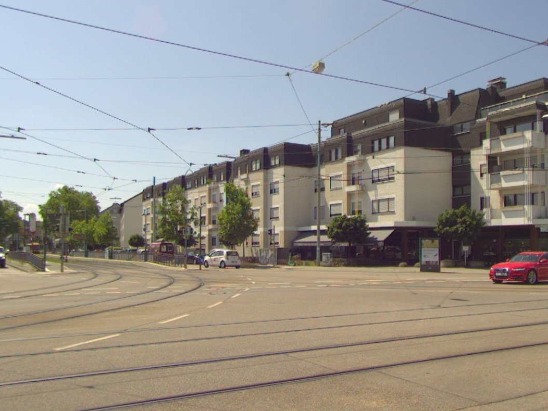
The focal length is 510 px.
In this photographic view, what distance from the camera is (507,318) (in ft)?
35.9

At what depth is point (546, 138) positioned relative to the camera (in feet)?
134

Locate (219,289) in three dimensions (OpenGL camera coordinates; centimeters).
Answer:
(-192, -281, -1766)

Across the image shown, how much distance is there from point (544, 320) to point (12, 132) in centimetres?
3231

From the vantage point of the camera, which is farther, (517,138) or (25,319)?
(517,138)

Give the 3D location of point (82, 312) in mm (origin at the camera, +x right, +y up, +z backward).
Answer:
(-4370, -2323, -11369)

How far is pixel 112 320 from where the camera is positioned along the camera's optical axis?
33.9 ft

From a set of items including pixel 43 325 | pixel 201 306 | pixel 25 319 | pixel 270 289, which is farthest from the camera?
pixel 270 289

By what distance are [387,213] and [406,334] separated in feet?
127

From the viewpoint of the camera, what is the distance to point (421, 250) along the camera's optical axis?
1471 inches

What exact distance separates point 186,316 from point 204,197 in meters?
60.5

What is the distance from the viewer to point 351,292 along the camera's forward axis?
16.3m

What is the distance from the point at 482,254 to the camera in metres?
45.1

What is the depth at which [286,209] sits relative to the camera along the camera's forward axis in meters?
55.6

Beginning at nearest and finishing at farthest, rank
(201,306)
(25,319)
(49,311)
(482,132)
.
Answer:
(25,319), (49,311), (201,306), (482,132)

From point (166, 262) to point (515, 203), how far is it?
93.8ft

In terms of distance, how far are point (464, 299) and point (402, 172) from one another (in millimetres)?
31764

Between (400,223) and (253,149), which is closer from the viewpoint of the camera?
(400,223)

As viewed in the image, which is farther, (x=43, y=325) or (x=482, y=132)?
(x=482, y=132)

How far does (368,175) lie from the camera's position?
49.1 meters

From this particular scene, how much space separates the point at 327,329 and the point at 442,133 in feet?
140

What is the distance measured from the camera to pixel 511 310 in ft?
40.0

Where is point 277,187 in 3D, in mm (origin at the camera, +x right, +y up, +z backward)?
(339, 1813, -55910)
